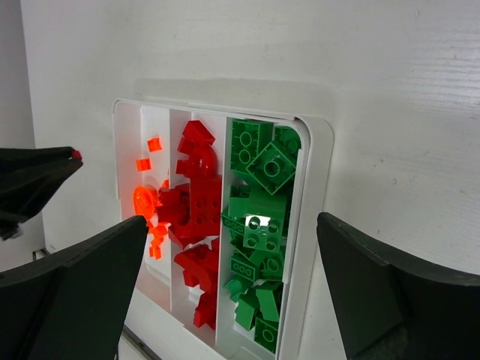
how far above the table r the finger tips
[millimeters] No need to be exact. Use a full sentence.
The tool tip's height over the table is 140 mm.

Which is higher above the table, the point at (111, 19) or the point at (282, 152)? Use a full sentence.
Of the point at (111, 19) and the point at (282, 152), the point at (282, 152) is higher.

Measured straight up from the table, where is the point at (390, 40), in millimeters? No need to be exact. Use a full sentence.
Relative to the table, the height of the point at (390, 40) is 0 mm.

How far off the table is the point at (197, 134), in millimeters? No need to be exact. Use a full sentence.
Measured up from the table, the point at (197, 134) is at 23 mm.

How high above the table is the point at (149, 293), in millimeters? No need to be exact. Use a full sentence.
Relative to the table, the height of the point at (149, 293) is 28 mm.

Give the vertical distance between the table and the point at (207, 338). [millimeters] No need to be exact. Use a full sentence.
The point at (207, 338) is 37 mm above the table.

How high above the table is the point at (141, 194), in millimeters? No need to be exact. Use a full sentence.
Relative to the table, the height of the point at (141, 194) is 23 mm.

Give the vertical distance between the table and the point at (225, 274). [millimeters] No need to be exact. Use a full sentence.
Measured up from the table, the point at (225, 274) is at 31 mm.

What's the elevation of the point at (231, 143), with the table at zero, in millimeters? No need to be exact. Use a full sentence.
Measured up from the table, the point at (231, 143) is at 32 mm.

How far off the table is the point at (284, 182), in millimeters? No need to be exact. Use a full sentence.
The point at (284, 182) is 44 mm above the table.

